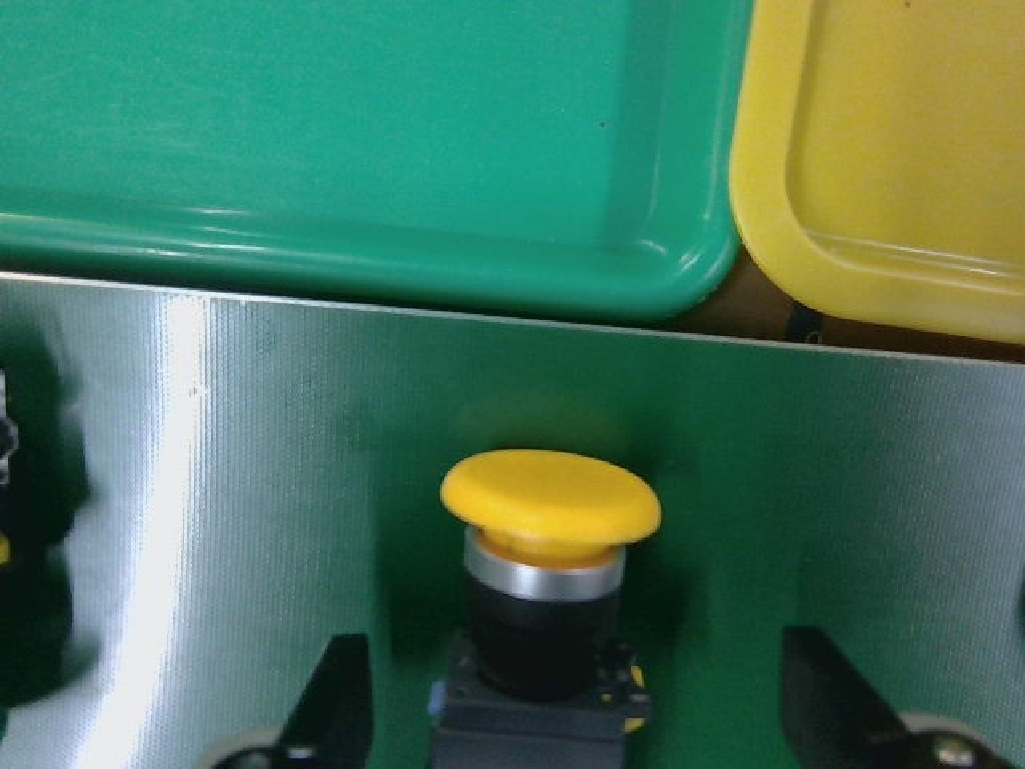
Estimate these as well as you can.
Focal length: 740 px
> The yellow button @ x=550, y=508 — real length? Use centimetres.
3.9 centimetres.
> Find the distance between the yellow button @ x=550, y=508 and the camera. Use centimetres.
12.6 centimetres.
